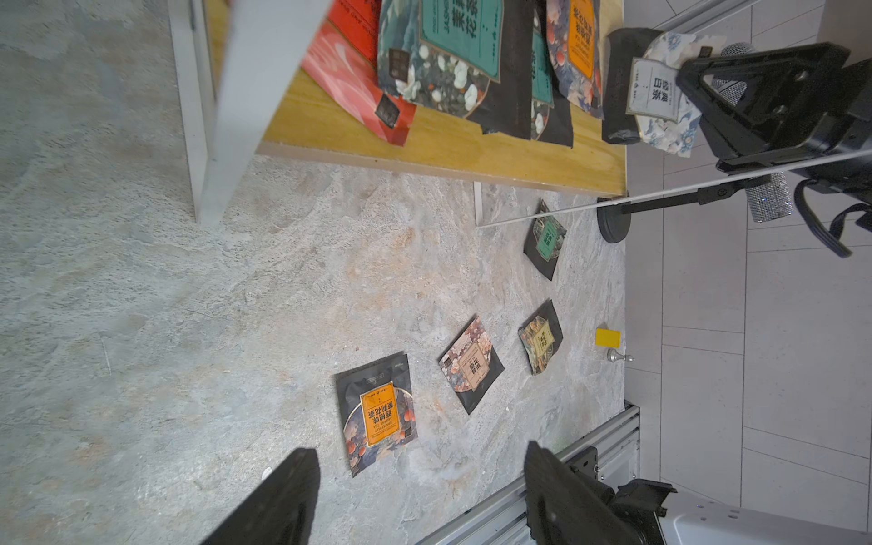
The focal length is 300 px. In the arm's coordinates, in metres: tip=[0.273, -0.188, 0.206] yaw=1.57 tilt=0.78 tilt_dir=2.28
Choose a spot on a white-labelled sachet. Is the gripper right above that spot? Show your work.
White-labelled sachet: at (656, 89)
Spot straight below the gripper: (281, 354)
Offset right in the image: about 0.241 m
Offset up in the image: about 0.201 m
Image right, in the arm's axes = (cos(yaw), sin(yaw)) = (cos(1.57), sin(1.57)) = (0.001, 1.000)
Image up, in the arm's axes = (-sin(yaw), cos(yaw)) = (-1.000, 0.001)
Move = offset right * image right + offset up * image up = 0.241 * (0.001, 1.000) + 0.201 * (-1.000, 0.001) = (-0.201, 0.241) m
Goal = tip + move = (0.273, -0.188) + (-0.201, 0.241) = (0.072, 0.053) m
Distance to move = sqrt((-0.201)^2 + 0.241^2) = 0.314 m
Lined up (within 0.02 m)? 0.314 >= 0.02, so no
